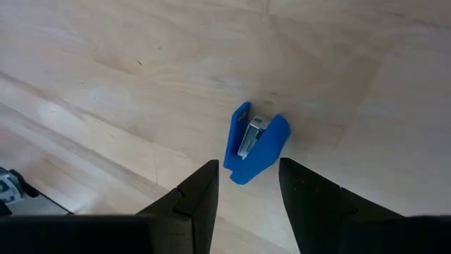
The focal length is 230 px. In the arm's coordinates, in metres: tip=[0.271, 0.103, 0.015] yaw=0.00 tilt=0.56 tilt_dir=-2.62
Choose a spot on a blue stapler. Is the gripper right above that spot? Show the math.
Blue stapler: at (254, 141)
Where the gripper would land: (248, 166)
Error right in the picture ≈ 0.000 m
Error up in the picture ≈ 0.011 m
Picture right, in the arm's axes = (cos(yaw), sin(yaw)) = (cos(0.00), sin(0.00)) = (1.000, 0.000)
Picture up, in the arm's axes = (-sin(yaw), cos(yaw)) = (0.000, 1.000)
Move = error right × picture right + error up × picture up = 0.000 × (1.000, 0.000) + 0.011 × (0.000, 1.000) = (0.000, 0.011) m
New position = tip + move = (0.271, 0.103) + (0.000, 0.011) = (0.271, 0.114) m
Length of the move = √(0.000² + 0.011²) = 0.011 m
Lined up (within 0.02 m)? 0.011 < 0.02, so yes
